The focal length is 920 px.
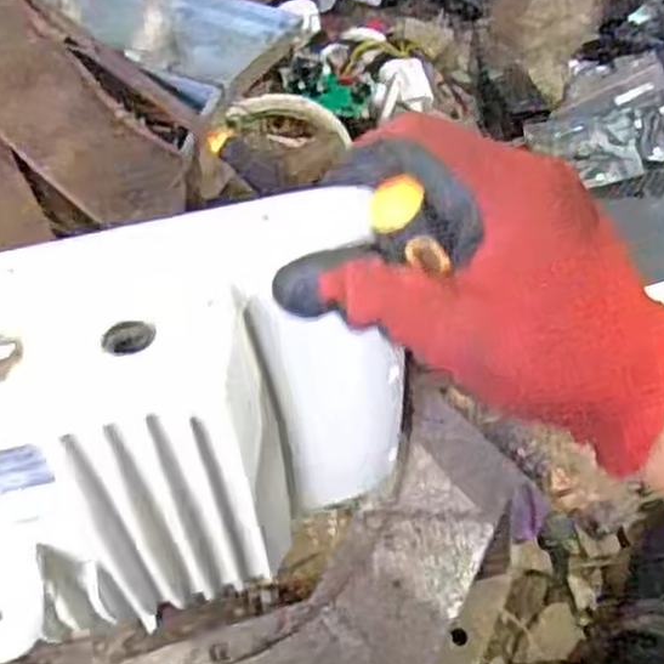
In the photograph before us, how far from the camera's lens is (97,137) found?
1.737 ft

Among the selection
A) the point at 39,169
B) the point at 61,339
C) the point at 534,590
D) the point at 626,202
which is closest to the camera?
the point at 61,339

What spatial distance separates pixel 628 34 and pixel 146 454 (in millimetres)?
976

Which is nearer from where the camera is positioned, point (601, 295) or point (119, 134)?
point (601, 295)

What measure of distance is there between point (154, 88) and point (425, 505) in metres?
0.30

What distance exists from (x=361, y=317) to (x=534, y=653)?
59.6cm

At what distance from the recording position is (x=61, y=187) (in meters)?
0.52

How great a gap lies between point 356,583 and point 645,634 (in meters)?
0.39

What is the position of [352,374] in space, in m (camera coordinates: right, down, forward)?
(0.011, 0.021, 0.459)

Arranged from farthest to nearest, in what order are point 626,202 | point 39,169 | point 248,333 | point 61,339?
point 626,202 > point 39,169 > point 248,333 > point 61,339

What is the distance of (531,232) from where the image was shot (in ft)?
0.99

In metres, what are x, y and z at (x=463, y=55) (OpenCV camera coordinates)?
(0.166, -0.351, 1.134)

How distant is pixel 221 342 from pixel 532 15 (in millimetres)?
984

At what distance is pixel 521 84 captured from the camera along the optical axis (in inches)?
42.60

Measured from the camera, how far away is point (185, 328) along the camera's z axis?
0.30 meters

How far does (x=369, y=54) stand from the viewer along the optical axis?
3.392 feet

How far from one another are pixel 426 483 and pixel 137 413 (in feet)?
0.77

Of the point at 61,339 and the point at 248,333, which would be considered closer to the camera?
the point at 61,339

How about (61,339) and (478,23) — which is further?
(478,23)

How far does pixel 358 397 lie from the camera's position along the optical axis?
0.46m

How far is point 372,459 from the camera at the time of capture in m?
0.47

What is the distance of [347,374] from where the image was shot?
458 millimetres

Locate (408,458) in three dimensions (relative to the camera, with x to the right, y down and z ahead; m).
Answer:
(0.044, 0.071, 0.525)
